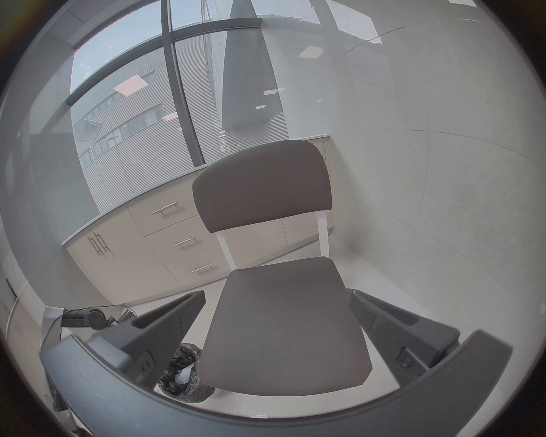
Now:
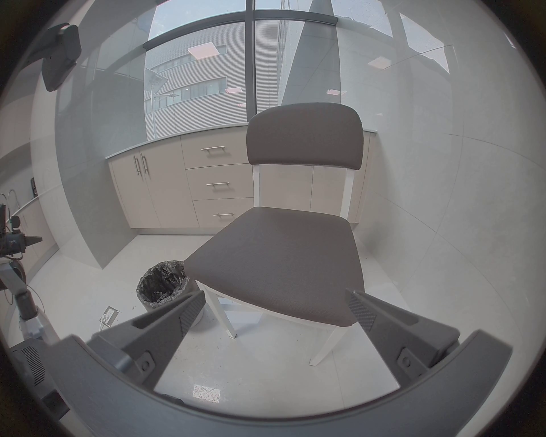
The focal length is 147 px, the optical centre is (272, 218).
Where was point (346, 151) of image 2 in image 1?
[313, 197]
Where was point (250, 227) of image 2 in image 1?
[239, 310]
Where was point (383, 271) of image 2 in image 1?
[372, 267]
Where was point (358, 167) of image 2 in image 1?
[329, 208]
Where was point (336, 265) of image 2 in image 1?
[337, 336]
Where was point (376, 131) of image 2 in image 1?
[328, 135]
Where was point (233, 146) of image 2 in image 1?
[184, 199]
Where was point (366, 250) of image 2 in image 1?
[349, 251]
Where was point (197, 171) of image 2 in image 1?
[157, 235]
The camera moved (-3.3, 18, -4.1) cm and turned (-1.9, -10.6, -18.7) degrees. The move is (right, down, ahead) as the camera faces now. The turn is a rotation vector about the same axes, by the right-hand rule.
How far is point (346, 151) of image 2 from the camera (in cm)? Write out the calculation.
Match in image 1: (313, 197)
Lens distortion: too large to triangulate
Estimated depth ≈ 39.4 cm
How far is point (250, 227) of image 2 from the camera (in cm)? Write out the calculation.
Match in image 1: (239, 310)
Lens distortion: too large to triangulate
Estimated depth ≈ 42.1 cm
